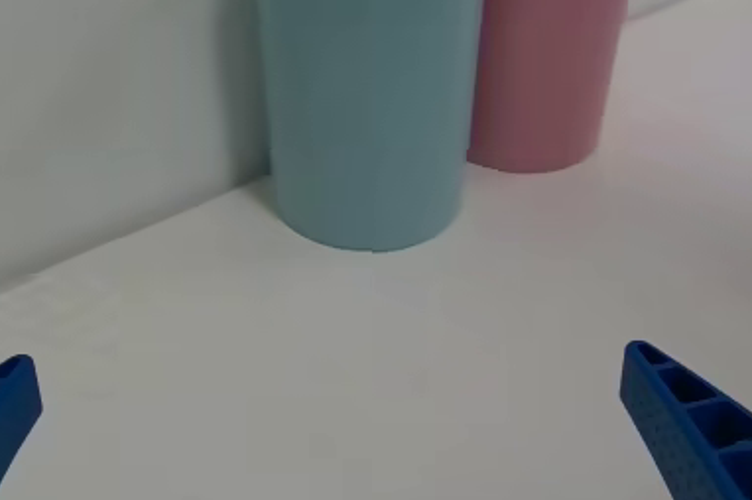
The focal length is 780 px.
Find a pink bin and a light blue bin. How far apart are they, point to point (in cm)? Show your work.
Pink bin: at (554, 10), depth ≈ 56.8 cm
Light blue bin: at (369, 69), depth ≈ 48.8 cm
Offset across the image ≈ 14.9 cm
Depth offset = 56.8 − 48.8 = 8.0 cm
Straight-line distance = √(offset across the image² + depth offset²) = √(14.9² + 8.0²) = 16.9 cm
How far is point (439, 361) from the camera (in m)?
0.48
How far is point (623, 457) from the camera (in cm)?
41.0
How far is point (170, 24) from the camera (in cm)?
54.6
